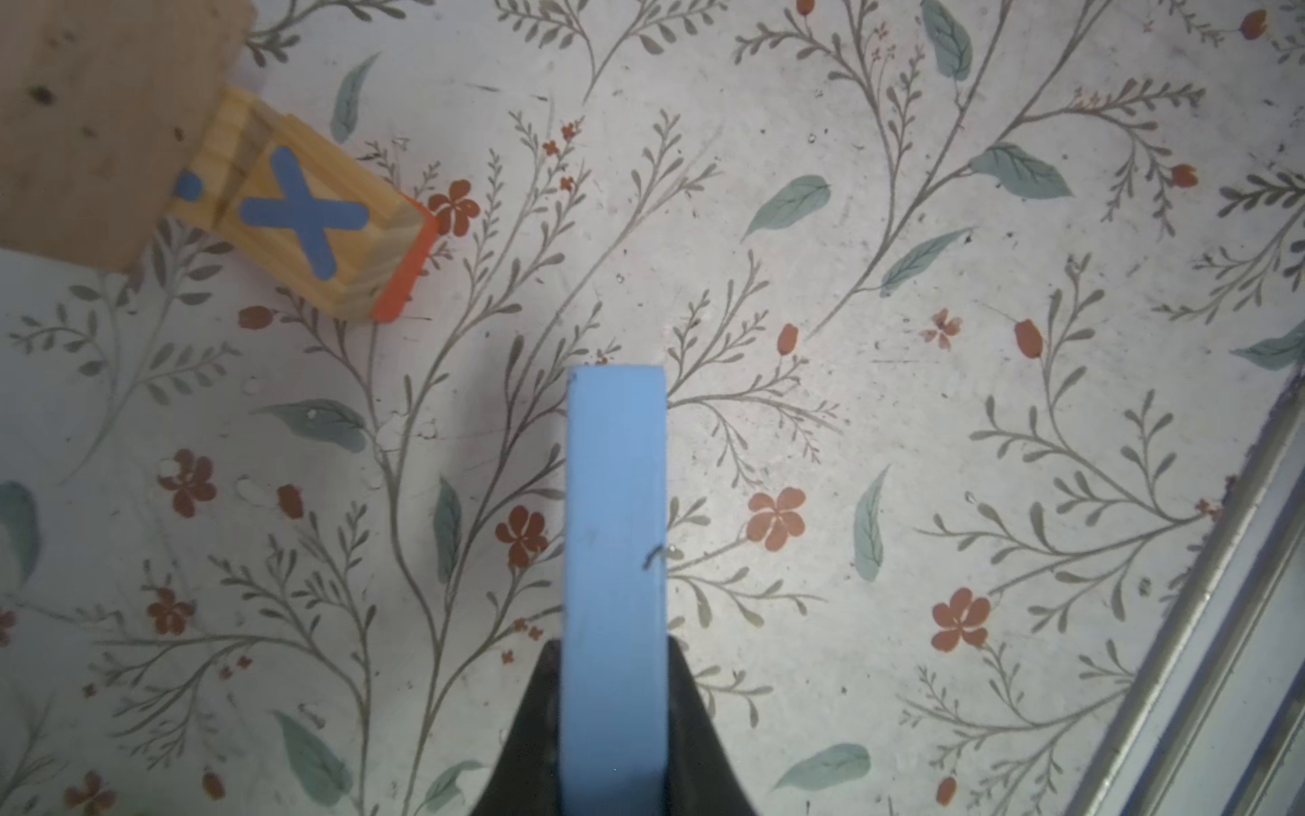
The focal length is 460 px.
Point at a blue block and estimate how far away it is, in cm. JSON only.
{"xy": [614, 718], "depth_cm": 6.6}
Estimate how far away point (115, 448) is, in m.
0.130
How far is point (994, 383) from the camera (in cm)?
13.3
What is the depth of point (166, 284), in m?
0.128
